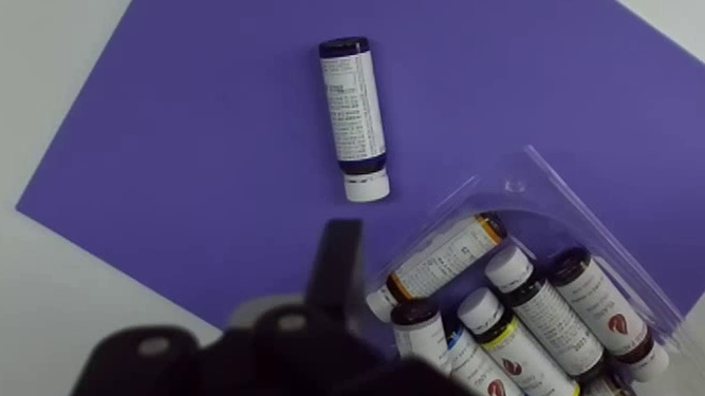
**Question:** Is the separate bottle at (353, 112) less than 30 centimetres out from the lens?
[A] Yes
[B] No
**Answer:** [B]

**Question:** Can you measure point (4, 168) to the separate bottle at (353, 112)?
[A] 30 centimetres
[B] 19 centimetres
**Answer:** [B]

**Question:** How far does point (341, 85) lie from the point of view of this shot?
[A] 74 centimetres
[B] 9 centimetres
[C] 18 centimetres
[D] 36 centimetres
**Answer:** [D]

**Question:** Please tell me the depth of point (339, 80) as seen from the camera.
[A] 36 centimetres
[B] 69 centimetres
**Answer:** [A]

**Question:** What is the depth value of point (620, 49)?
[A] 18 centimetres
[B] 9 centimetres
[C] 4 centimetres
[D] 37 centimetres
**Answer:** [D]

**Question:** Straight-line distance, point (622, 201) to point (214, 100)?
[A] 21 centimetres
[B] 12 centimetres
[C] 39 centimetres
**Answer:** [A]

